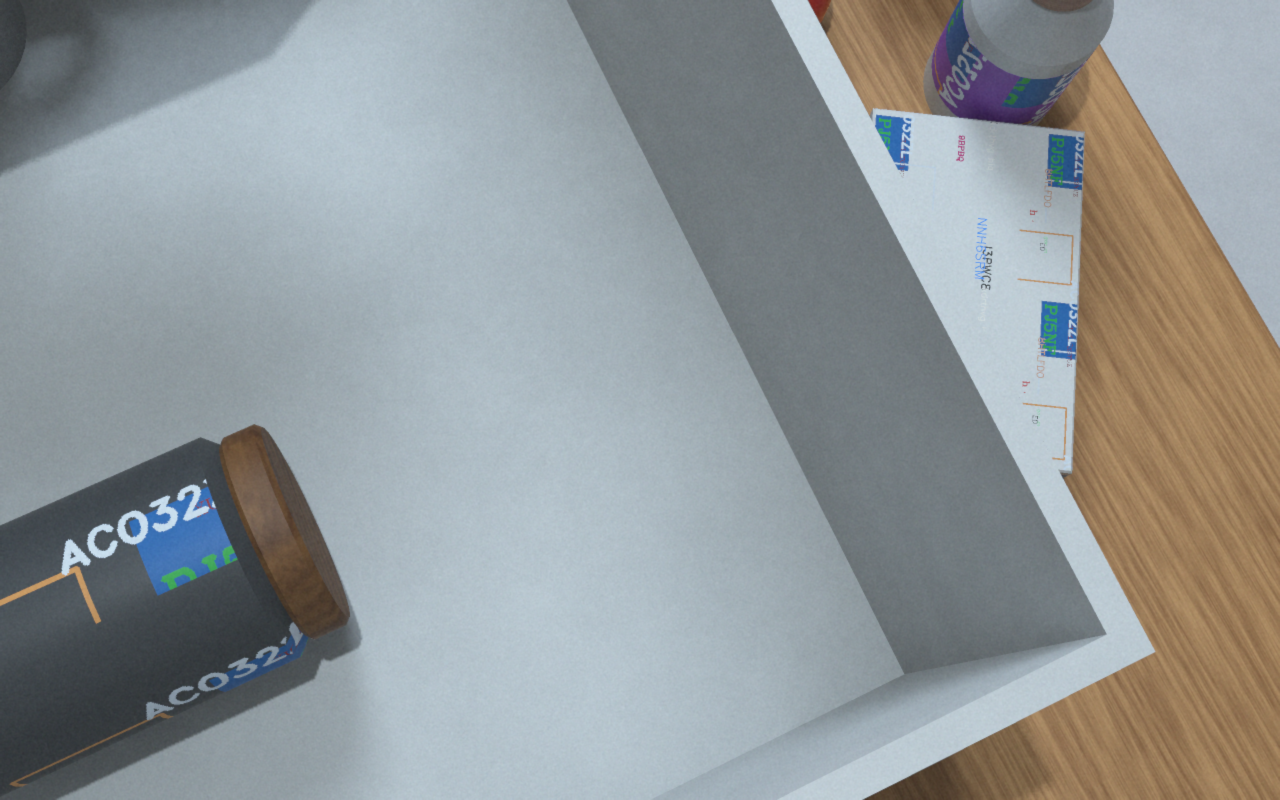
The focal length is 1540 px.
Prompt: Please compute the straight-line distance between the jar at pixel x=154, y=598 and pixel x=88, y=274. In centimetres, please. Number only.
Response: 16.1

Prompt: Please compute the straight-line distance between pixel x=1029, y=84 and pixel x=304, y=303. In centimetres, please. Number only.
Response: 27.9

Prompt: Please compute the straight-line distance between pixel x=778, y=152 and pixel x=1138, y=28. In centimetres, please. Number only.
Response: 108.3

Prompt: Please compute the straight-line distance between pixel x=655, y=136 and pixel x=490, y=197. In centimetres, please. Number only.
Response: 7.1

